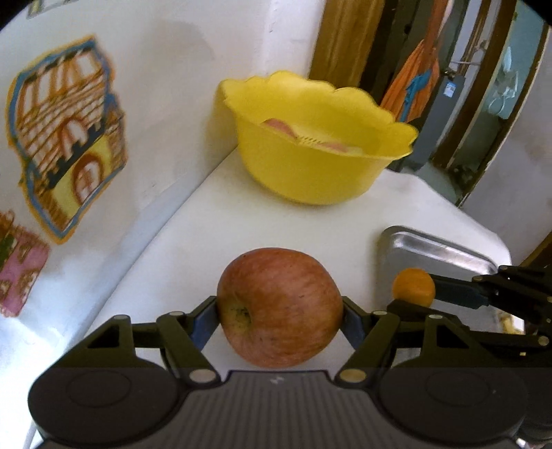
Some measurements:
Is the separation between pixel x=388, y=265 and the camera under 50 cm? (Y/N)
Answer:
Y
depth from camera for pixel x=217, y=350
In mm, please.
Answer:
174 mm
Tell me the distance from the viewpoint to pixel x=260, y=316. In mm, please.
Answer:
113 mm
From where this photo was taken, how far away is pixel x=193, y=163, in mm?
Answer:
256 mm
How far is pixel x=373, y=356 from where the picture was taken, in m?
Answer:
0.068 m
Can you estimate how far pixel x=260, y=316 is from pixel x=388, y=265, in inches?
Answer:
6.9 in
